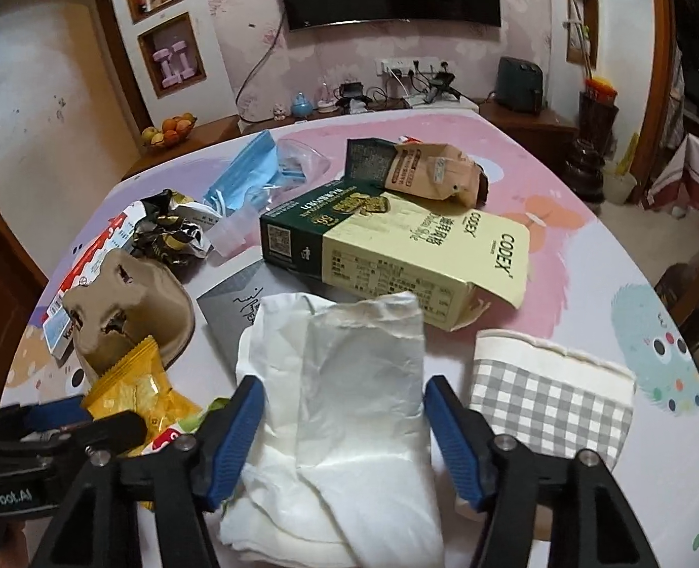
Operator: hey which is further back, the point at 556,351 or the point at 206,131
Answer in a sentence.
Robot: My answer is the point at 206,131.
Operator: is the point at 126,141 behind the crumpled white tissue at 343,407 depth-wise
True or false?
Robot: True
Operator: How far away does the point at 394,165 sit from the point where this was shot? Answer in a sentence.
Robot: That's 0.210m.
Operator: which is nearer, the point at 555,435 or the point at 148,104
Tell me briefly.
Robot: The point at 555,435, by the look of it.
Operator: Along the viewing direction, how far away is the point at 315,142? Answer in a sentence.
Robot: The camera is 0.372m from the point at 315,142.
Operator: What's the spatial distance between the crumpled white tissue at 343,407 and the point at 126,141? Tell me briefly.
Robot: About 3.293m.
